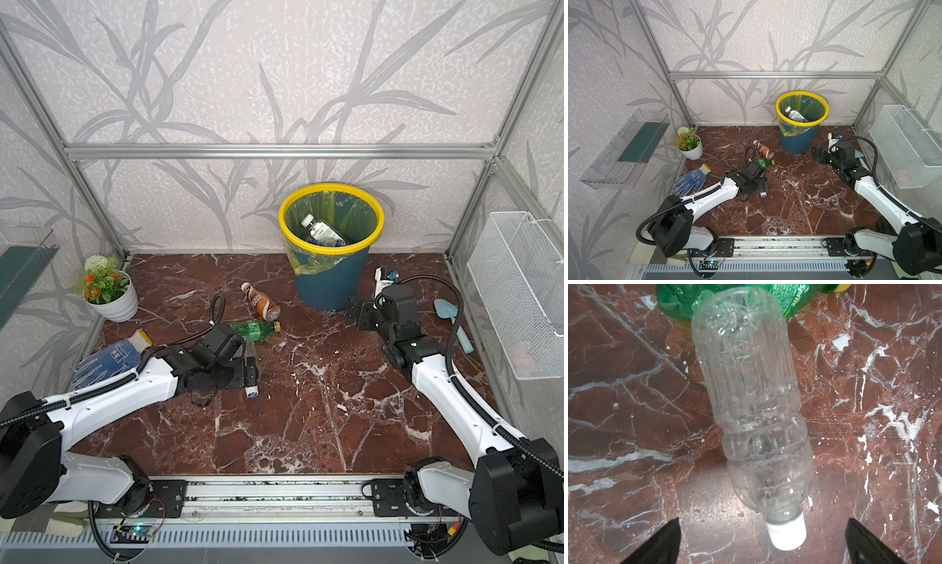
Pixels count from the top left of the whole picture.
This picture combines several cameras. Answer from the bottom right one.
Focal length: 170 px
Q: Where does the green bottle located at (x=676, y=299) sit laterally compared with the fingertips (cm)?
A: left: 5.1cm
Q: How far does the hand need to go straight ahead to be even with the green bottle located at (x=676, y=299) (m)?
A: approximately 0.065m
